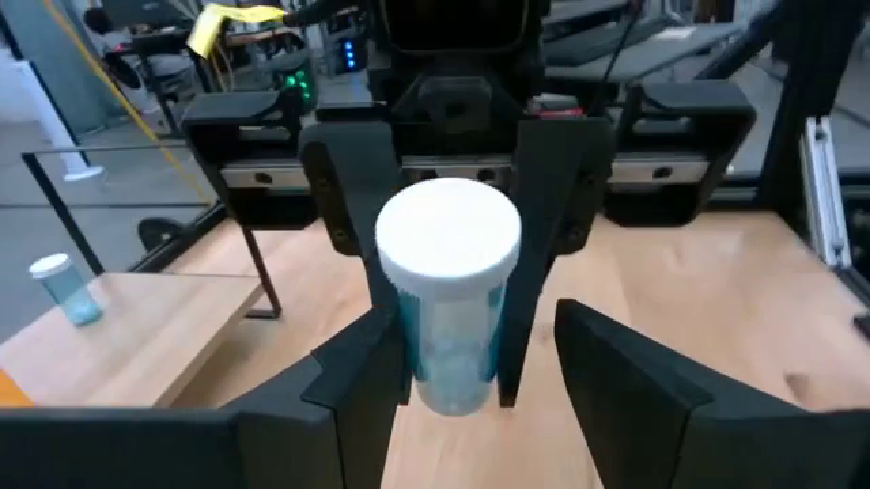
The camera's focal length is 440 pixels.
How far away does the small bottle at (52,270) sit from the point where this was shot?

approximately 35.3 cm

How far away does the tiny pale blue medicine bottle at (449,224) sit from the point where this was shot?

approximately 7.8 cm

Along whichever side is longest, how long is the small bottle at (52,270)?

approximately 6.5 cm

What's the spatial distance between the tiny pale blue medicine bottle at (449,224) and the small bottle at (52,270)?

approximately 41.9 cm

